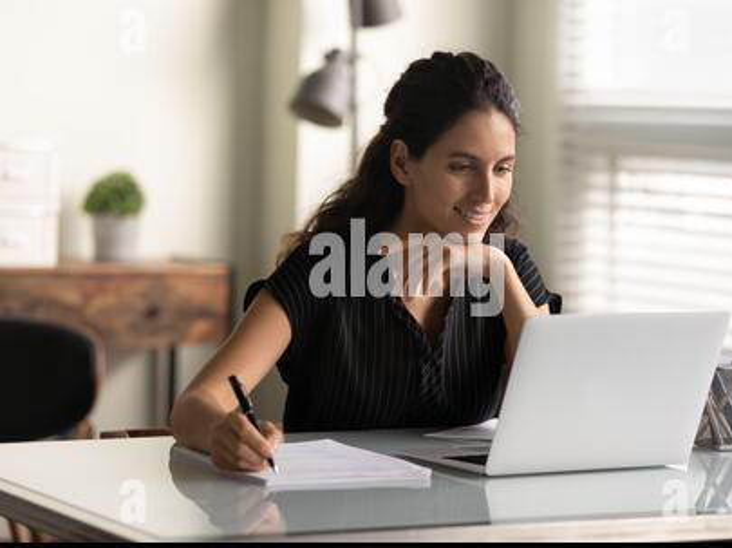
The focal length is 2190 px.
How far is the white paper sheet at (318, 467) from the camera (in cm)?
275.6
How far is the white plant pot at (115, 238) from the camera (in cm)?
624.4
